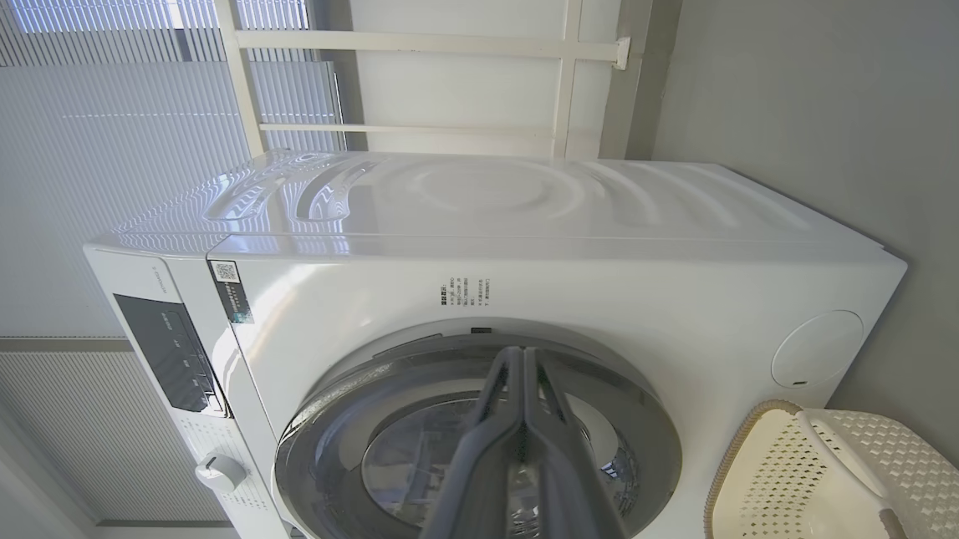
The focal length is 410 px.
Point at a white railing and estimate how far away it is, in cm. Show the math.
Position in the image: (568, 49)
Edge pixels: (231, 74), (573, 74)
Apparent span = 573 - 231 = 342 px
Physical span ≈ 75.3 cm
Distance = focal length · physical span / apparent span = 410 · 75.3 / 342 = 90.3 cm
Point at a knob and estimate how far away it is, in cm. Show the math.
Position in the image: (219, 471)
Edge pixels: (204, 457), (235, 488)
Apparent span = √((235 - 204)² + (488 - 457)²) = 44 px
Physical span ≈ 5.2 cm
Distance = focal length · physical span / apparent span = 410 · 5.2 / 44 = 48.5 cm
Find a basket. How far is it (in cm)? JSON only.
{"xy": [847, 513], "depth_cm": 48.5}
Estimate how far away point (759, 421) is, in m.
0.46
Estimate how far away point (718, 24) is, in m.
0.70
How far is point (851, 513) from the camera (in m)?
0.48
